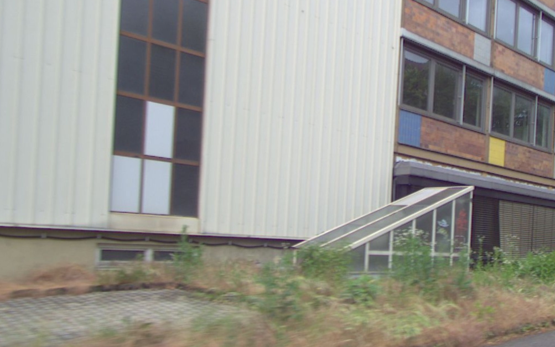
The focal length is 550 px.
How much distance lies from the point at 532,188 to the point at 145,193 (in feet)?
47.5

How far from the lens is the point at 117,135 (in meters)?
11.4

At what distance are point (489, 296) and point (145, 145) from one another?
24.6 ft

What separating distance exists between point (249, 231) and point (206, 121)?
2.65m

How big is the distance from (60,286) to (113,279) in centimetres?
94

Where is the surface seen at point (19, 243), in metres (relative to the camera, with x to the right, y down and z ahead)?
(-4.70, 1.25, 10.28)

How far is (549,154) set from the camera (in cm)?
2183

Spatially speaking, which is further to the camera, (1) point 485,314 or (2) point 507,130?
(2) point 507,130

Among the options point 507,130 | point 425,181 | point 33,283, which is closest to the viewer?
point 33,283

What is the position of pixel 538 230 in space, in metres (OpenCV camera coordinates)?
(9.90, 2.06, 20.16)

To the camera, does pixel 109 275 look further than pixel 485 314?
Yes

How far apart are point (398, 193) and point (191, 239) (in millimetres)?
6815

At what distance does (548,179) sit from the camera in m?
21.8

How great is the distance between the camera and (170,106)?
12160 millimetres

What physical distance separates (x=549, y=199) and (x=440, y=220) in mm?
10137

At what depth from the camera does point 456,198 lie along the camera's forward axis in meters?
13.2

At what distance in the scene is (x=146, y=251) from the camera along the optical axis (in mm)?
11844

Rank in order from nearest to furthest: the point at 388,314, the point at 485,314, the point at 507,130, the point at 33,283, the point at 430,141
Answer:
the point at 485,314, the point at 388,314, the point at 33,283, the point at 430,141, the point at 507,130

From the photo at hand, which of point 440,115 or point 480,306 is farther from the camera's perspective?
point 440,115

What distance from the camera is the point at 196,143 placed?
1246 cm

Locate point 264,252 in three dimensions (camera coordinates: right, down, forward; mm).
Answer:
(-307, 1880, 13454)

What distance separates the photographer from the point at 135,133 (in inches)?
459

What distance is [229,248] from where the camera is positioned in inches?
507
